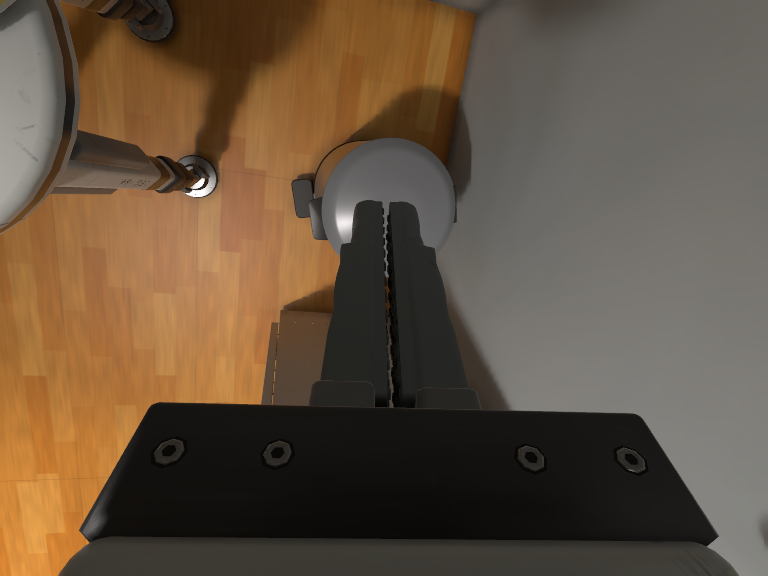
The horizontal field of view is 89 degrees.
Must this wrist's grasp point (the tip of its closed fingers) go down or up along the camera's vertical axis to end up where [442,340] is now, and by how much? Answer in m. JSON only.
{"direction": "down", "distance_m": 0.041}

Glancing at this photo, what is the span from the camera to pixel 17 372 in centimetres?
101.0

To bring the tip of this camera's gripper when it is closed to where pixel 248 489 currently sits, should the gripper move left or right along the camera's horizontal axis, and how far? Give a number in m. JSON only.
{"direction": "left", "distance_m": 0.018}

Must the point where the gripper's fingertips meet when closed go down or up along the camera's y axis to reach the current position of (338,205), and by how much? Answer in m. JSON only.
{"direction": "up", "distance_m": 0.112}

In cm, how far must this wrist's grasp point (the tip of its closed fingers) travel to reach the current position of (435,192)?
55.3

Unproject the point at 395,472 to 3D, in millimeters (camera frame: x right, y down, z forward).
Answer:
(2, 26, 55)

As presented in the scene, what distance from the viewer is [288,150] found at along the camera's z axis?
3.179 ft

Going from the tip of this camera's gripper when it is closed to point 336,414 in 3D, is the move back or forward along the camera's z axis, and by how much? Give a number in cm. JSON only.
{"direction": "back", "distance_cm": 10.3}

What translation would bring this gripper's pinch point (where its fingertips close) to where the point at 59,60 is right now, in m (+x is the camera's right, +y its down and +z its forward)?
(-0.249, -0.145, 0.135)

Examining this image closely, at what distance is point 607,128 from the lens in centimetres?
52.5

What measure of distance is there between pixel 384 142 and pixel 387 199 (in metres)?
0.095

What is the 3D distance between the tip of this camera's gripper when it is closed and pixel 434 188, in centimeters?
55.2

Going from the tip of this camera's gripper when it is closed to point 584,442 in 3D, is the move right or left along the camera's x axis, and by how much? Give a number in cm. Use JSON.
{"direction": "right", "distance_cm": 3.1}

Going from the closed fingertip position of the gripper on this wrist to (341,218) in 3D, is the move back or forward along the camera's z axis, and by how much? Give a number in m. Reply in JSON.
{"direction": "forward", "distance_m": 0.510}

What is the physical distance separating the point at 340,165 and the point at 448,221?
219mm

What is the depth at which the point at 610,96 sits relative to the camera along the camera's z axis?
0.524 m

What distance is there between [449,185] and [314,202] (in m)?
0.242

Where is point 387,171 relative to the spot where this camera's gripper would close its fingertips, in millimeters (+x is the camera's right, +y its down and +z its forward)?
(6, -167, 495)

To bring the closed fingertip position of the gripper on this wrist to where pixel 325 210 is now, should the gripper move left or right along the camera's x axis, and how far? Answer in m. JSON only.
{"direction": "left", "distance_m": 0.102}

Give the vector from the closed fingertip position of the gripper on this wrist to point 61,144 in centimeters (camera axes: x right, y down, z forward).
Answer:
(-26.6, -8.9, 15.8)
